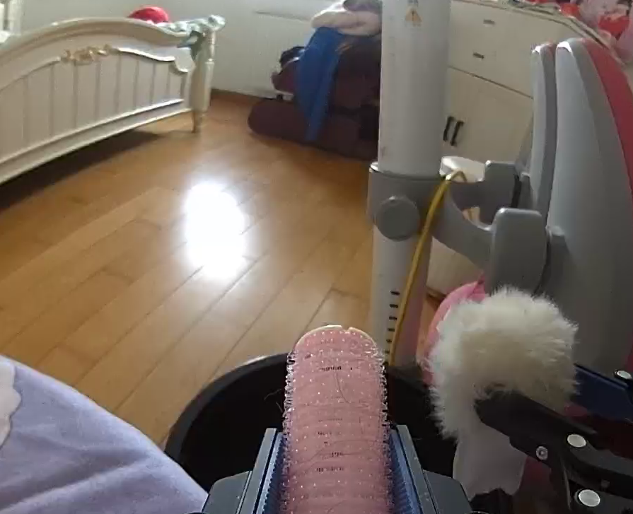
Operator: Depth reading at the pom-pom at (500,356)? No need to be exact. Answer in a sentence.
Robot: The range from the camera to the pom-pom at (500,356) is 14 centimetres.
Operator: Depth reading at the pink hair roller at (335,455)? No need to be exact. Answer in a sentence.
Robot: The range from the camera to the pink hair roller at (335,455) is 10 centimetres.
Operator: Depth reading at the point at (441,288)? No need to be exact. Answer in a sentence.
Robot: The range from the camera to the point at (441,288) is 135 centimetres.
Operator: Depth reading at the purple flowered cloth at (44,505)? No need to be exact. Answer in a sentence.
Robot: The range from the camera to the purple flowered cloth at (44,505) is 12 centimetres.
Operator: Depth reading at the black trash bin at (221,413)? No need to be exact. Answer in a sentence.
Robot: The range from the camera to the black trash bin at (221,413) is 33 centimetres.
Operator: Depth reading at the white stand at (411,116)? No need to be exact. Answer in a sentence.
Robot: The range from the camera to the white stand at (411,116) is 47 centimetres.
